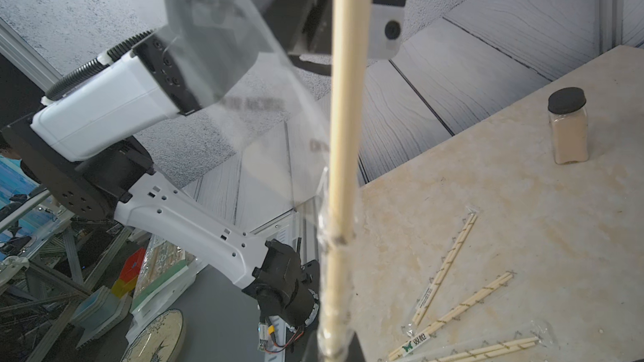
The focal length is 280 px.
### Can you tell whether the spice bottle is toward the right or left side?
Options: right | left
right

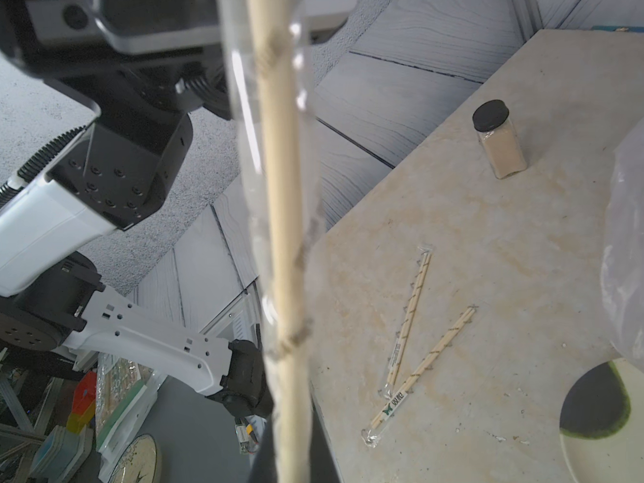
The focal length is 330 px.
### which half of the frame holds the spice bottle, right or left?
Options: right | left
right

